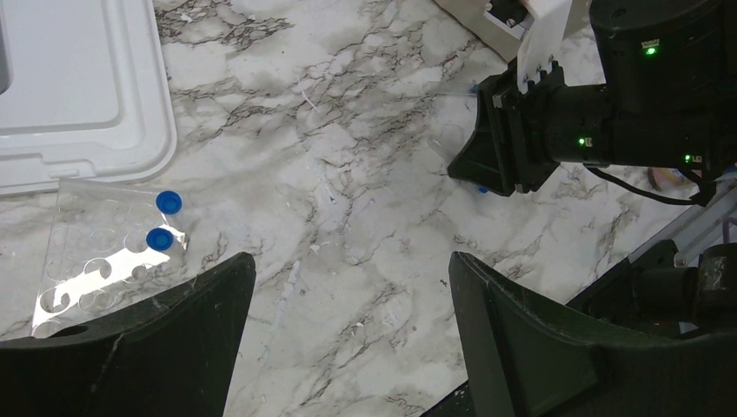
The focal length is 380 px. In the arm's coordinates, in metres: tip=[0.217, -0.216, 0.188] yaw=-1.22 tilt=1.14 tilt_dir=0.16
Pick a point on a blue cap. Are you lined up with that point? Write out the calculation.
Blue cap: at (167, 199)
Where the gripper would land if it went straight down: (278, 282)
Error right in the image: about -0.078 m
Error up in the image: about 0.039 m
Image right, in the arm's axes = (cos(yaw), sin(yaw)) = (cos(-1.22), sin(-1.22)) = (0.344, -0.939)
Image up, in the arm's axes = (-sin(yaw), cos(yaw)) = (0.939, 0.344)
Move = error right * image right + error up * image up = -0.078 * (0.344, -0.939) + 0.039 * (0.939, 0.344) = (0.010, 0.087) m
Goal = tip + move = (0.217, -0.216) + (0.010, 0.087) = (0.227, -0.129) m
Distance to move = sqrt(0.010^2 + 0.087^2) = 0.088 m
Lined up (within 0.02 m)? 0.088 >= 0.02, so no
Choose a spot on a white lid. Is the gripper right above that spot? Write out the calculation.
White lid: at (85, 102)
Where the gripper would land if it went straight down: (278, 282)
Error right in the image: about -0.144 m
Error up in the image: about 0.121 m
Image right, in the arm's axes = (cos(yaw), sin(yaw)) = (cos(-1.22), sin(-1.22)) = (0.344, -0.939)
Image up, in the arm's axes = (-sin(yaw), cos(yaw)) = (0.939, 0.344)
Move = error right * image right + error up * image up = -0.144 * (0.344, -0.939) + 0.121 * (0.939, 0.344) = (0.064, 0.177) m
Goal = tip + move = (0.217, -0.216) + (0.064, 0.177) = (0.281, -0.039) m
Distance to move = sqrt(0.064^2 + 0.177^2) = 0.188 m
Lined up (within 0.02 m)? 0.188 >= 0.02, so no
